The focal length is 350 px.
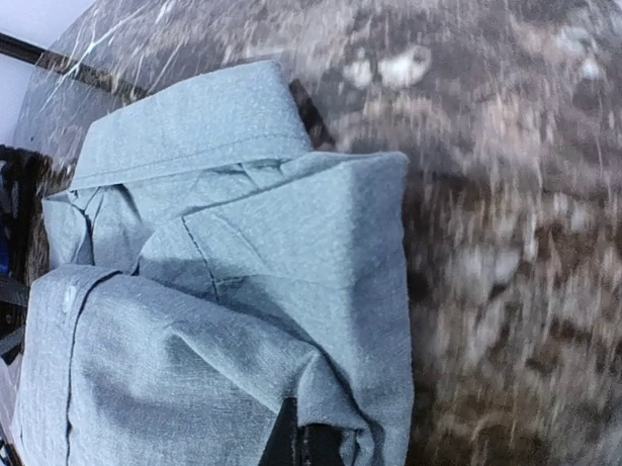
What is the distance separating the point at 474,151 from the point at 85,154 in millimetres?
193

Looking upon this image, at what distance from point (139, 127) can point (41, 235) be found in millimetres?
202

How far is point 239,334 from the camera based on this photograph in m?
0.095

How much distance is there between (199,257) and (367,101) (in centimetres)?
7.6

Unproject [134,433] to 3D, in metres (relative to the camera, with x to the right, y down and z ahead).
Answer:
(-0.063, 0.072, 0.099)

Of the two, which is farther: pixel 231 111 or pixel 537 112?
pixel 231 111

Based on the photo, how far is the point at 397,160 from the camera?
0.268 feet

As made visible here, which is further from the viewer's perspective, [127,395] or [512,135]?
[127,395]

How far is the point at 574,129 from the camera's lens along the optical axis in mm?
69

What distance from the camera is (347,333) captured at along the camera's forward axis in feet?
0.268

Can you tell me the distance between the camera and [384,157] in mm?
81

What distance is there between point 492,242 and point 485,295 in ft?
0.044

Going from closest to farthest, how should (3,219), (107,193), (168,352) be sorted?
1. (168,352)
2. (107,193)
3. (3,219)

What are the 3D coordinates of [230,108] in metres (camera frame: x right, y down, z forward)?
(-0.027, -0.042, 0.110)

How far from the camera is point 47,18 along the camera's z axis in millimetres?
352

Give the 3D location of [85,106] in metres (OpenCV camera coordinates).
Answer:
(-0.179, -0.102, 0.224)

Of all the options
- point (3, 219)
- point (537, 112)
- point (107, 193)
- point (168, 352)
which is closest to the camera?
point (537, 112)

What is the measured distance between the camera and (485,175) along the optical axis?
0.265 feet

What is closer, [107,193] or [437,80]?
[437,80]

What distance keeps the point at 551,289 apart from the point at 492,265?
0.66 inches

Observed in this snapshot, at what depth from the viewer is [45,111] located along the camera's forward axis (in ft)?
1.007

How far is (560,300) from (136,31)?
0.903 ft

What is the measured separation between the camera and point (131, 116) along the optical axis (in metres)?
0.145
